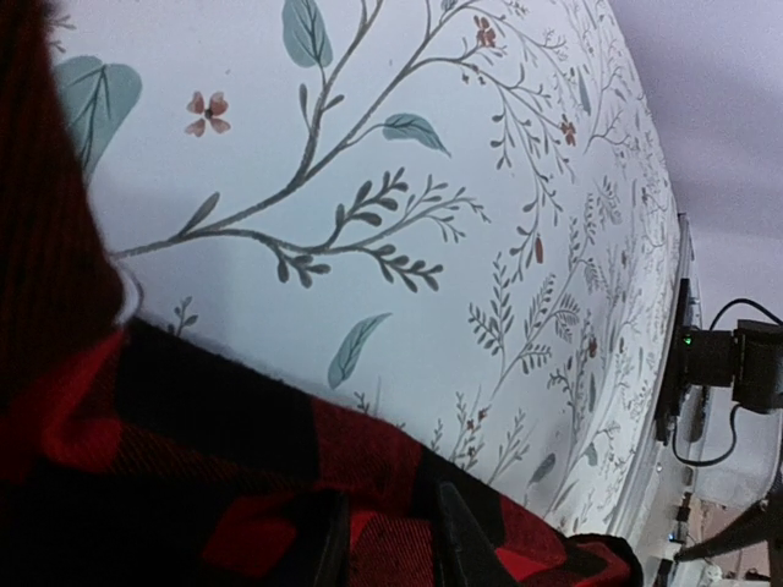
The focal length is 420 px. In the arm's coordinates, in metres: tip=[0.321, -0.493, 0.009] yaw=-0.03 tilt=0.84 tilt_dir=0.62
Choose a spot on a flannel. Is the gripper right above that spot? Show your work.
Flannel: pixel (159, 461)
Spot straight below the gripper: (389, 499)
Error right in the picture ~ -0.052 m
Error up in the picture ~ 0.020 m
Picture right, in the arm's axes = (cos(yaw), sin(yaw)) = (cos(-0.03), sin(-0.03)) = (1.000, -0.030)
Picture up, in the arm's axes = (-sin(yaw), cos(yaw)) = (0.030, 1.000)
Move = error right * picture right + error up * picture up = -0.052 * (1.000, -0.030) + 0.020 * (0.030, 1.000) = (-0.051, 0.022) m
Goal = tip + move = (0.321, -0.493) + (-0.051, 0.022) = (0.270, -0.471) m
Distance to move = sqrt((-0.051)**2 + 0.022**2) = 0.056 m
Lined up (within 0.02 m)? 0.056 >= 0.02, so no
